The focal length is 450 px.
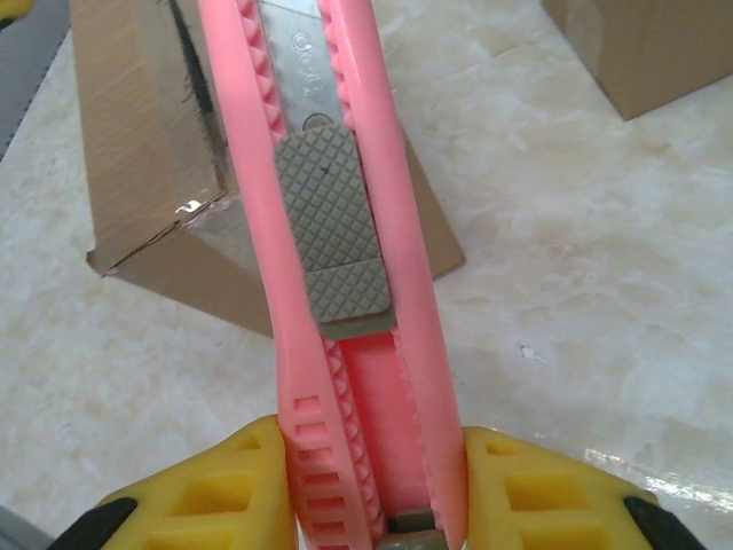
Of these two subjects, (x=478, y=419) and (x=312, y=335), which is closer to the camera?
(x=312, y=335)

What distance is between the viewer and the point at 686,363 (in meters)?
0.239

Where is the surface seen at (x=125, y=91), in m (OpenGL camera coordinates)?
(-0.120, 0.094, -0.222)

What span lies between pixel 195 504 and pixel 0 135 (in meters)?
0.798

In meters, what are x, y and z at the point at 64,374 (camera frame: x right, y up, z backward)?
(-0.274, -0.086, -0.405)

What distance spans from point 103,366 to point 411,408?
0.395 meters

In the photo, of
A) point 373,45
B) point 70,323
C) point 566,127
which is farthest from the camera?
point 70,323

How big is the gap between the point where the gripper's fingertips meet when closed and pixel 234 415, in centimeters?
26.2

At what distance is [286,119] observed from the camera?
0.074 metres

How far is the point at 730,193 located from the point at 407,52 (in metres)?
0.260

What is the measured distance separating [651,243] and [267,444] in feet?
0.882

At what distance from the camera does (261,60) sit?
0.071m

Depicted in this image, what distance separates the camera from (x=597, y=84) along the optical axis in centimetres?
30.8

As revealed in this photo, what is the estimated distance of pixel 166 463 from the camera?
33.5cm

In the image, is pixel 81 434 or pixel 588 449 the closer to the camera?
pixel 588 449

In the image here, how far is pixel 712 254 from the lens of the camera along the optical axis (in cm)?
25.1

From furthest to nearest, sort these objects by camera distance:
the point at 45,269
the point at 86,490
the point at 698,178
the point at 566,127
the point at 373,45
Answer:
the point at 45,269, the point at 86,490, the point at 566,127, the point at 698,178, the point at 373,45

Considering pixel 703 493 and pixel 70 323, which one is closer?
pixel 703 493

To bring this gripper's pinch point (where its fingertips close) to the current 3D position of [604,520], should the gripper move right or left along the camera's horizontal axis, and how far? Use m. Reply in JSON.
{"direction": "right", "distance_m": 0.030}

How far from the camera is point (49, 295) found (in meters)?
0.449

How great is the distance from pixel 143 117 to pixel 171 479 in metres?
0.190

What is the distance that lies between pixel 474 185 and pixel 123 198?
8.79 inches

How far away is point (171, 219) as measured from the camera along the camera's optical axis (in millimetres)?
177

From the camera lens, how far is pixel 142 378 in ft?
1.213

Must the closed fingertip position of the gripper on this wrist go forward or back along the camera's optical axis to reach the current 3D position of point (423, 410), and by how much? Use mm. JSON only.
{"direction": "back", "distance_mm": 17}

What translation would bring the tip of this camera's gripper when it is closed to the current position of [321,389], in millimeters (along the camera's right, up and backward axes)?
(-8, 17, 17)

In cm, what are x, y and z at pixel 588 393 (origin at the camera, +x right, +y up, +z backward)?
(12.4, -6.4, -25.1)
